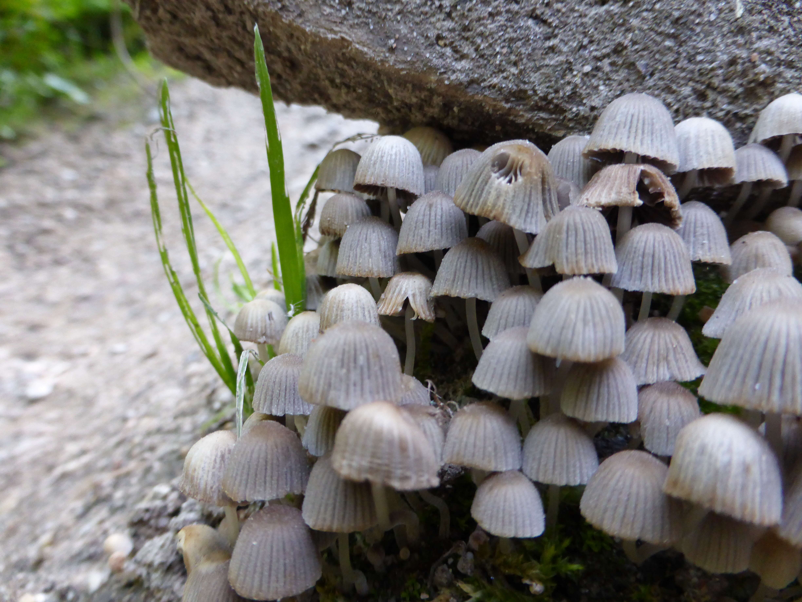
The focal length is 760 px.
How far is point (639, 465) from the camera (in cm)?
8.0
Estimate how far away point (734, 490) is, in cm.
7.2
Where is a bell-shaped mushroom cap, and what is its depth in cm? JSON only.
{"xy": [727, 470], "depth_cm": 7.2}
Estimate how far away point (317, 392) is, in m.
0.080
